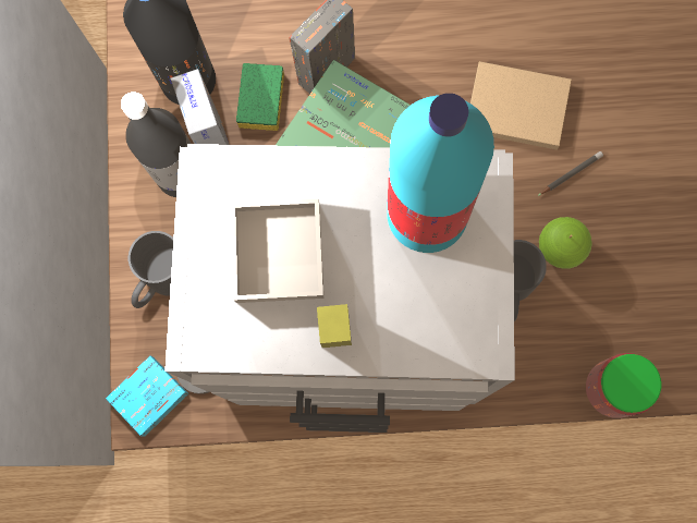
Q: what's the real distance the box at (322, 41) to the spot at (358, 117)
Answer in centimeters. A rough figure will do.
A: distance from the box at (322, 41) to the spot at (358, 117) is roughly 12 centimetres
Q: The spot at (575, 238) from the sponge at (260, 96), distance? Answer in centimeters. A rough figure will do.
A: distance from the spot at (575, 238) to the sponge at (260, 96) is roughly 52 centimetres
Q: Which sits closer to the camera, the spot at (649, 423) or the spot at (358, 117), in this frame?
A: The spot at (649, 423) and the spot at (358, 117) differ in depth, and the closer of them is the spot at (358, 117).
